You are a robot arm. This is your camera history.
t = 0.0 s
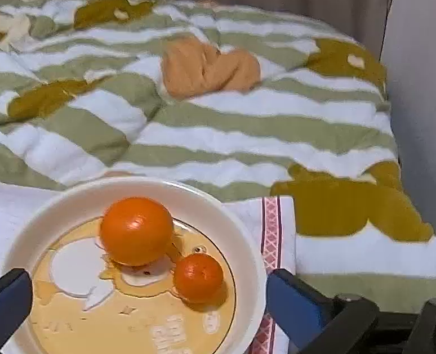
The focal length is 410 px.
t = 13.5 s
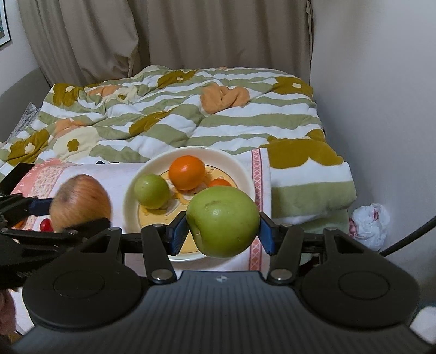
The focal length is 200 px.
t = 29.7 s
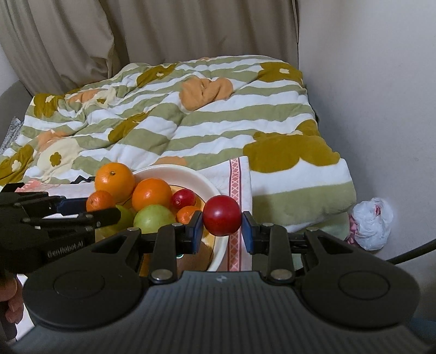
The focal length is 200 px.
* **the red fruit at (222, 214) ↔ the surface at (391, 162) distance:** 566 mm.
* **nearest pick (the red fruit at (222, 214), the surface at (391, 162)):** The red fruit at (222, 214).
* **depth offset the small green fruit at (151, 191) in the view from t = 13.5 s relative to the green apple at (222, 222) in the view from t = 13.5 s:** 164 mm.
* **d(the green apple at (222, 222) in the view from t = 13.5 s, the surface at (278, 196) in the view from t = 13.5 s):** 371 mm.
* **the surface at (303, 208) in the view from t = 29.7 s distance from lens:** 383 mm.
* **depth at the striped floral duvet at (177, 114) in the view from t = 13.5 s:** 750 mm.
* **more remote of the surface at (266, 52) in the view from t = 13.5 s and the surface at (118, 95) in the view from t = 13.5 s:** The surface at (266, 52) in the view from t = 13.5 s.
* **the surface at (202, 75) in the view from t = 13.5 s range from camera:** 1068 mm.
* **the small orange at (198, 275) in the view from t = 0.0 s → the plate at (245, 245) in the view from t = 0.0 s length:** 47 mm.
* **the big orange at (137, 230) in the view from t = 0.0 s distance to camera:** 308 mm.
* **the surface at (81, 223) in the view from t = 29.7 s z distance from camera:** 135 mm.
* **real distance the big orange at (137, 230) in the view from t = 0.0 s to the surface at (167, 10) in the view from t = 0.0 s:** 943 mm.
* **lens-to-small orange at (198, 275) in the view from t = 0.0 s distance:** 297 mm.
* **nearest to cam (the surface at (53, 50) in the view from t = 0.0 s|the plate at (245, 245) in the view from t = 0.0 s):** The plate at (245, 245) in the view from t = 0.0 s.
